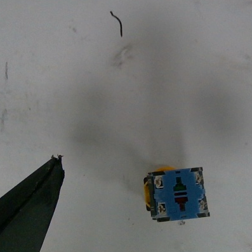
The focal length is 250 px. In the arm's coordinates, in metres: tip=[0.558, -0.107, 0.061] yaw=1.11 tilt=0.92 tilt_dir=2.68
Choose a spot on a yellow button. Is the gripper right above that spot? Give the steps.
Yellow button: at (181, 194)
Going straight down, the gripper lands at: (150, 179)
Offset right in the image: about 0.019 m
Offset up in the image: about -0.009 m
Image right, in the arm's axes = (cos(yaw), sin(yaw)) = (cos(1.11), sin(1.11)) = (0.445, 0.896)
Image up, in the arm's axes = (-sin(yaw), cos(yaw)) = (-0.896, 0.445)
Move = offset right * image right + offset up * image up = 0.019 * (0.445, 0.896) + (-0.009) * (-0.896, 0.445) = (0.017, 0.013) m
Goal = tip + move = (0.558, -0.107) + (0.017, 0.013) = (0.575, -0.094) m
Distance to move = sqrt(0.017^2 + 0.013^2) = 0.021 m
Lined up (within 0.02 m)? 0.021 >= 0.02, so no
